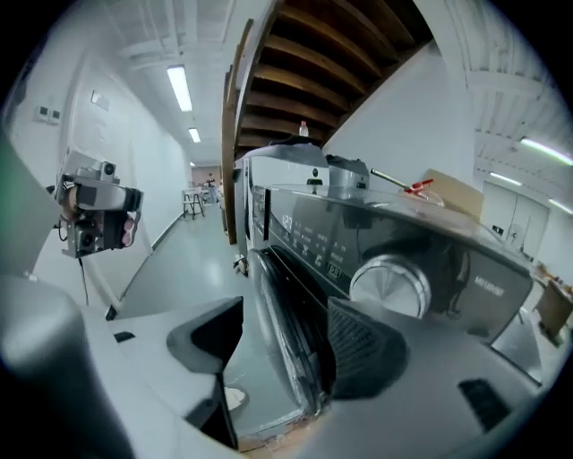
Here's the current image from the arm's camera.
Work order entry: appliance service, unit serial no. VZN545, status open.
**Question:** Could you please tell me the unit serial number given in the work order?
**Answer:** VZN545

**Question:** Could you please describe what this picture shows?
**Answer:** A wide-angle view past a gripper's jaws shows a front-loading appliance with a dark control panel and a silver knob, beneath a wooden staircase in a white-walled room.

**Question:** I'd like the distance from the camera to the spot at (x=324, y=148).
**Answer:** about 5.5 ft

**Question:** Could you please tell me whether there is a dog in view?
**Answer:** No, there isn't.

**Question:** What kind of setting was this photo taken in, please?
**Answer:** An indoor space with white walls.

